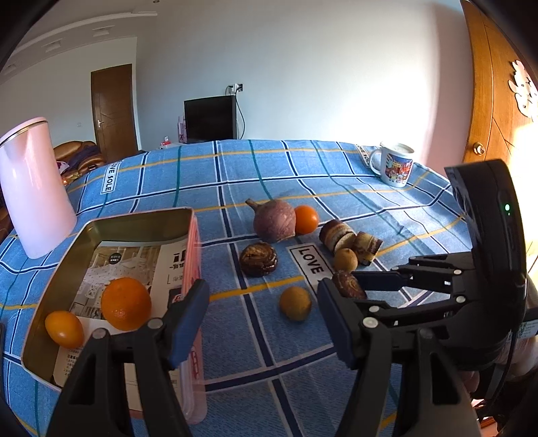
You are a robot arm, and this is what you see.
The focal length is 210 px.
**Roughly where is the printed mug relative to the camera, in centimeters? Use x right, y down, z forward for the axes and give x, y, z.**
(30.7, -15.2, 38.9)

